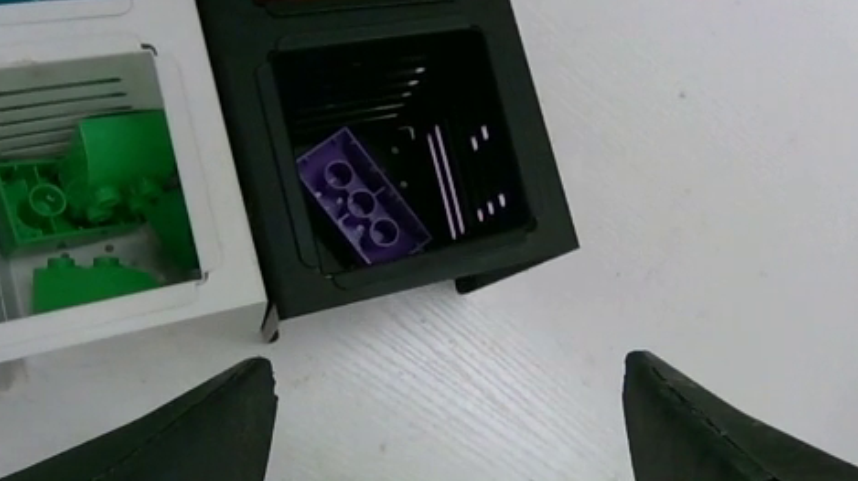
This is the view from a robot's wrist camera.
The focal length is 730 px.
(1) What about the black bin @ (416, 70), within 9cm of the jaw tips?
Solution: no
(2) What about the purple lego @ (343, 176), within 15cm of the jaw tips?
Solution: no
